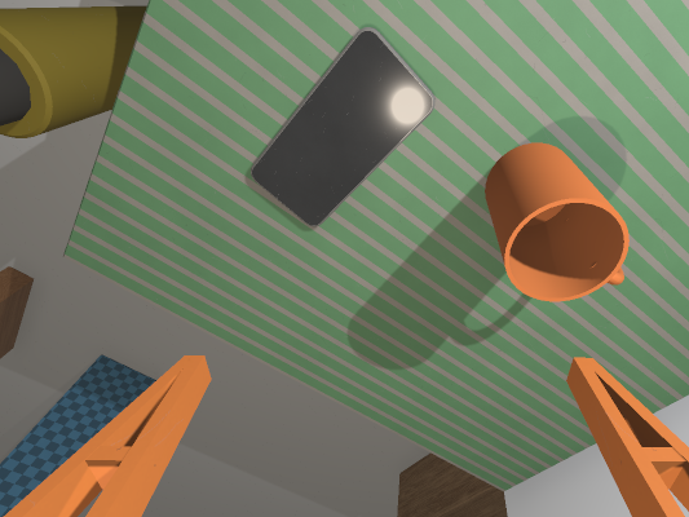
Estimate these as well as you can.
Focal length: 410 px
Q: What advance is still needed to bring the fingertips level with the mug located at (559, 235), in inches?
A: approximately 9.8 in
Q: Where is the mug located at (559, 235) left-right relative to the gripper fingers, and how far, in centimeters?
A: right by 13.9 cm
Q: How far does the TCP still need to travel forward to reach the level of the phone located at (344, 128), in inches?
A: approximately 11.2 in
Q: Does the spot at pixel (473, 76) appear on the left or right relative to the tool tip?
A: right
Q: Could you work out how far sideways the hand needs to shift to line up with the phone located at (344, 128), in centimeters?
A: left by 3.9 cm
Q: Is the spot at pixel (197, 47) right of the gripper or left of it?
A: left
